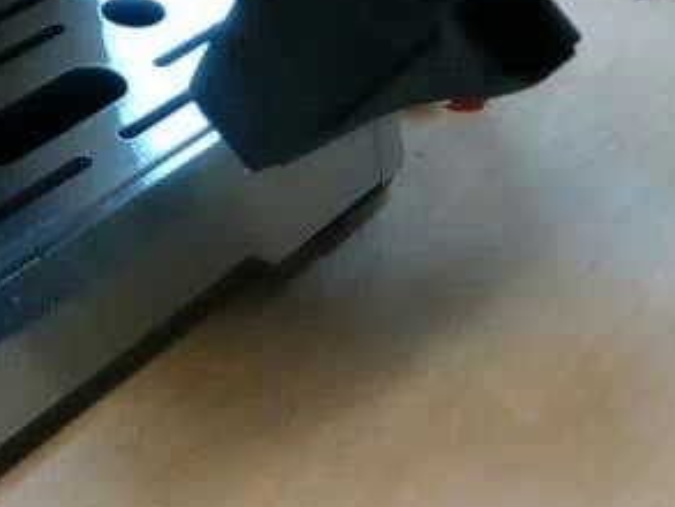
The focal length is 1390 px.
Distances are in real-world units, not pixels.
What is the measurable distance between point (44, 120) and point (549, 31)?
175 millimetres

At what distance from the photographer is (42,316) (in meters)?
0.337

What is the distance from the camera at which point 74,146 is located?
1.230ft

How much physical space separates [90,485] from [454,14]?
7.18 inches

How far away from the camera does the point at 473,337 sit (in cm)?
42.1

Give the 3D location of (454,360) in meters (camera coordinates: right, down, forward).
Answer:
(0.035, 0.032, 0.412)

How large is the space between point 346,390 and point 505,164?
0.130 m

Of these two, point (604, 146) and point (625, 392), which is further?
point (604, 146)

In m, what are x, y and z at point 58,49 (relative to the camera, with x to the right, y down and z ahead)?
(-0.078, -0.057, 0.408)

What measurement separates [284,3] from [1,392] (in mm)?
131

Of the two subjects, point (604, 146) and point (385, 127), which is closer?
point (385, 127)

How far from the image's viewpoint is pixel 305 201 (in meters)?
0.414

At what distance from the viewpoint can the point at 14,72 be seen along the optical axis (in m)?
0.397

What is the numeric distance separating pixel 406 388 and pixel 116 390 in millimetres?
81

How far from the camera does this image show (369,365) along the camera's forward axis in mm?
406

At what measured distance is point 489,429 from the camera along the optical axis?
392mm

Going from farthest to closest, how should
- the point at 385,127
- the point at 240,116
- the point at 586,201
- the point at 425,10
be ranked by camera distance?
the point at 586,201 > the point at 385,127 > the point at 240,116 > the point at 425,10

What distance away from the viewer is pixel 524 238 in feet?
1.510

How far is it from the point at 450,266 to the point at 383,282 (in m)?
0.024

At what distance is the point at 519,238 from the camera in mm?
460

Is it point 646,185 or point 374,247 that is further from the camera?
point 646,185

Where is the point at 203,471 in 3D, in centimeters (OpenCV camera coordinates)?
(-3.5, 5.7, 36.9)

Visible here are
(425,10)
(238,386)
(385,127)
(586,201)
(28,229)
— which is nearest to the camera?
(425,10)
